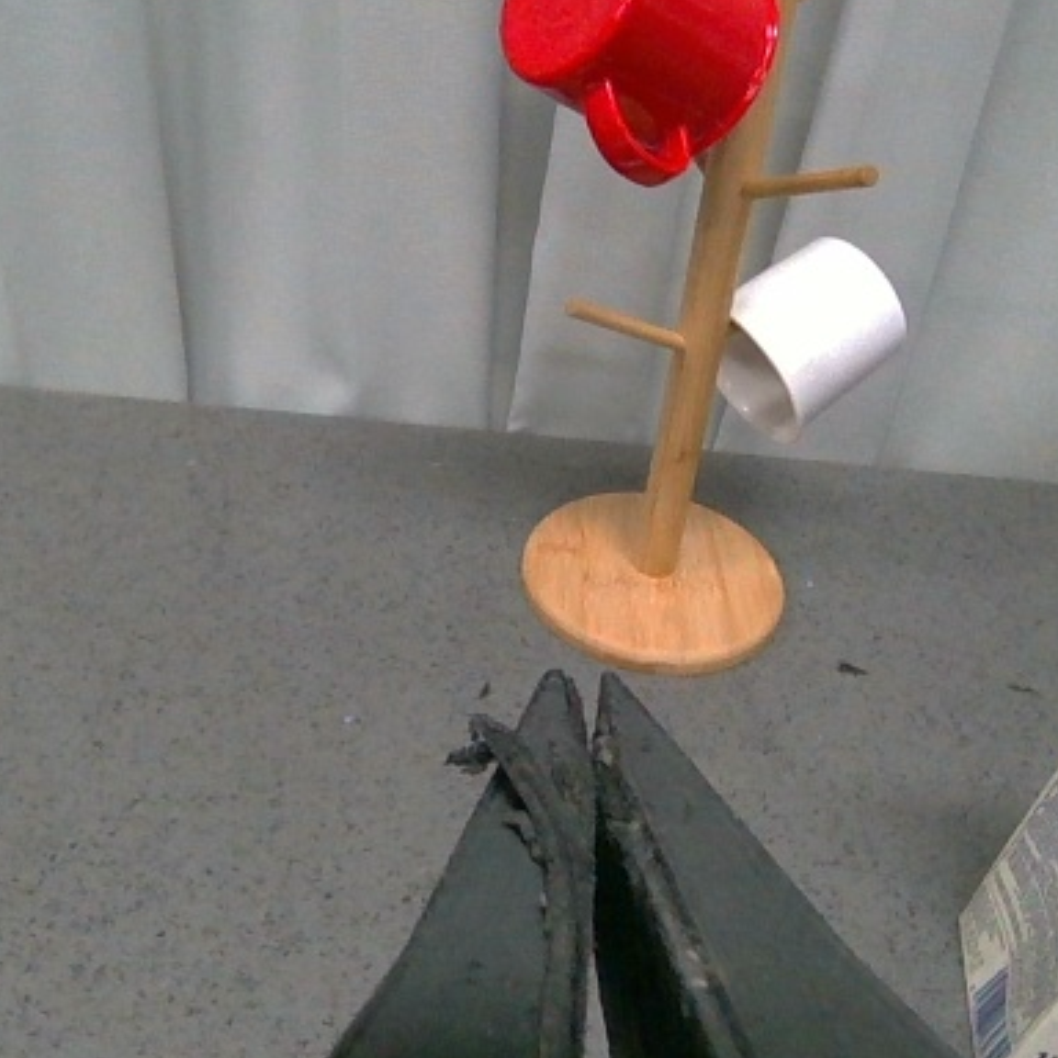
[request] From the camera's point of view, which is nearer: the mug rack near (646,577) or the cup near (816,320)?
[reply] The cup is in front.
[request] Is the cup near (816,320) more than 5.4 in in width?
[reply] no
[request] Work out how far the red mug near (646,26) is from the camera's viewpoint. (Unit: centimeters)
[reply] It's about 35.0 cm away.
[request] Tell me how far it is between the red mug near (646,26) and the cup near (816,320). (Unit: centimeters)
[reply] The distance is about 17.0 cm.
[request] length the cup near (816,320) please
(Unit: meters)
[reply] I'd guess 0.093 m.
